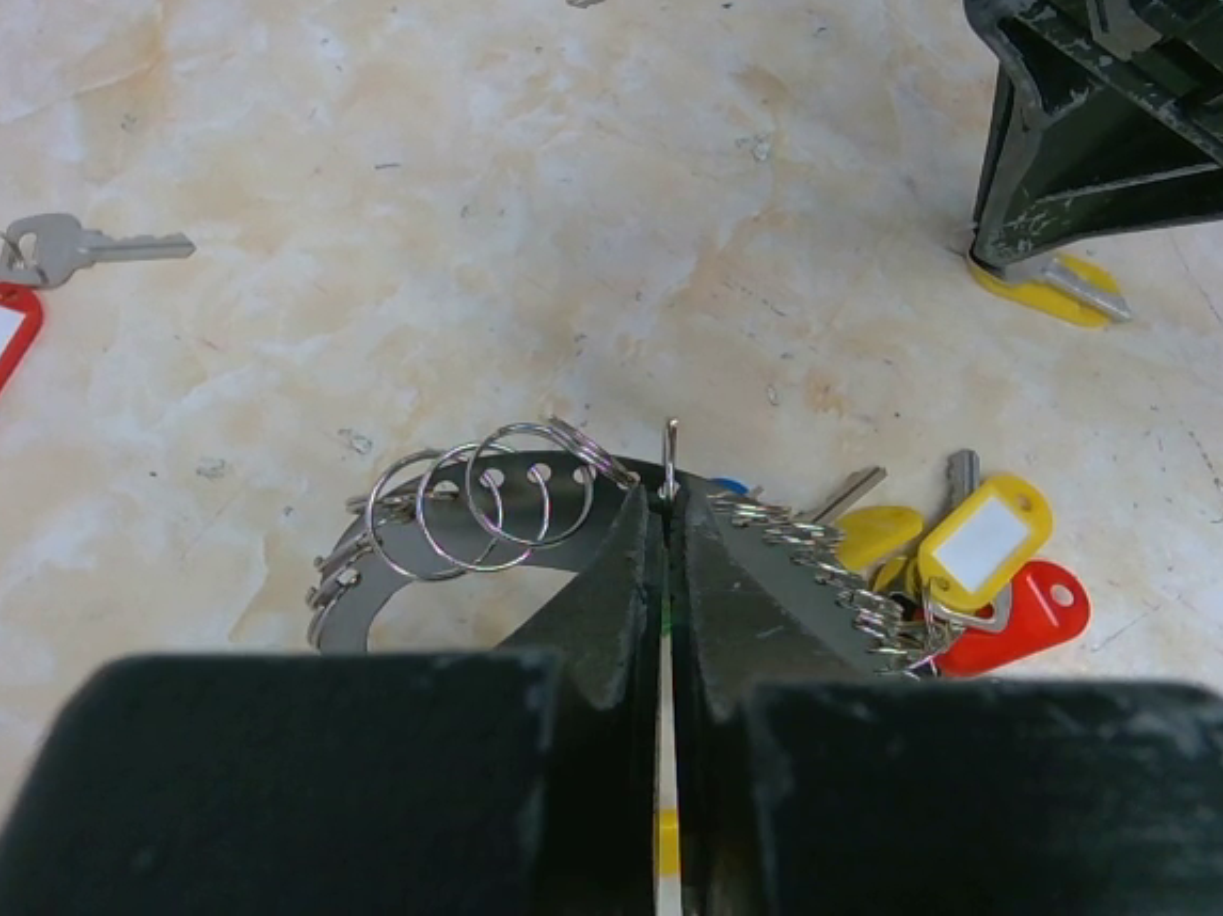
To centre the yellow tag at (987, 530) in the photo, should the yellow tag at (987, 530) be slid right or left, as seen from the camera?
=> Left
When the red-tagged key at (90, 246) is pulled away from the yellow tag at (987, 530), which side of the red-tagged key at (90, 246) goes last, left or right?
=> Right
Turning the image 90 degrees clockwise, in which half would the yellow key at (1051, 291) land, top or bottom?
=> Bottom
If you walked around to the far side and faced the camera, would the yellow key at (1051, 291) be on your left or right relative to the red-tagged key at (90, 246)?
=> Left
